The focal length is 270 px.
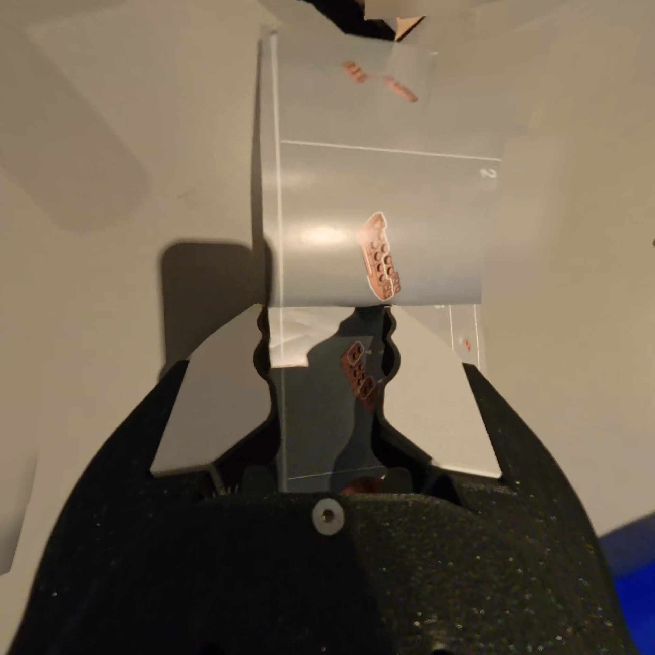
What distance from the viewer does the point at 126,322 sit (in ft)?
0.433

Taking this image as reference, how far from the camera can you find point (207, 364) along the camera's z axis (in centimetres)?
8.9

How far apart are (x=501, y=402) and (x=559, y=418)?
0.149 meters

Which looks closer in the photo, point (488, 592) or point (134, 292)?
point (488, 592)

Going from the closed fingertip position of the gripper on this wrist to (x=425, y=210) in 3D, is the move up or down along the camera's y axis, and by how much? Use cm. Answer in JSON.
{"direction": "up", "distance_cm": 4.7}

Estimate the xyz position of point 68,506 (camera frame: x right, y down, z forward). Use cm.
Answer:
(-5.1, 3.5, 5.4)

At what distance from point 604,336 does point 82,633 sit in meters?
0.276

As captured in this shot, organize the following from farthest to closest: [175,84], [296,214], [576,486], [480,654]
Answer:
[576,486] → [175,84] → [296,214] → [480,654]

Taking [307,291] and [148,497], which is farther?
[307,291]

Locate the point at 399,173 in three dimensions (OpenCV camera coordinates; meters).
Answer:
(0.035, -0.075, 0.133)

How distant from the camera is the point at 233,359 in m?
0.092

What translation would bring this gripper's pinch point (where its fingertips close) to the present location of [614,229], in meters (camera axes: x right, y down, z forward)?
(0.209, -0.062, 0.055)

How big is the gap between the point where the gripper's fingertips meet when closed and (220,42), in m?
0.157

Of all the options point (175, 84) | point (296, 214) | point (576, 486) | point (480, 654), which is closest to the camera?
point (480, 654)

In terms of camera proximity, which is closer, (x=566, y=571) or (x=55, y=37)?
(x=566, y=571)

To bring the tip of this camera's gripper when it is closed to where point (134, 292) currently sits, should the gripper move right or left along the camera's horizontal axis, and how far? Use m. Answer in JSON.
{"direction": "left", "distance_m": 0.093}

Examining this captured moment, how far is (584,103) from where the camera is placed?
20.1cm

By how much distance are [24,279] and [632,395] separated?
36.5 cm

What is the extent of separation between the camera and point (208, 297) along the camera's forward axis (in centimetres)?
14.0

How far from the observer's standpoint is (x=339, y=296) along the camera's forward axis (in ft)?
0.421

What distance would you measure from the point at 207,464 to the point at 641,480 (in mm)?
286

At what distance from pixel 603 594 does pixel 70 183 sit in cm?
21.9

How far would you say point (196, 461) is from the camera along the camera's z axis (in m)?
0.062

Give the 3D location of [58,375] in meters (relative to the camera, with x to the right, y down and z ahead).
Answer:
(-0.122, 0.022, 0.125)

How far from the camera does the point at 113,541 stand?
0.049 meters

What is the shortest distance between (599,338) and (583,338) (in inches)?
0.54

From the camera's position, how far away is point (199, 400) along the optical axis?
0.076 metres
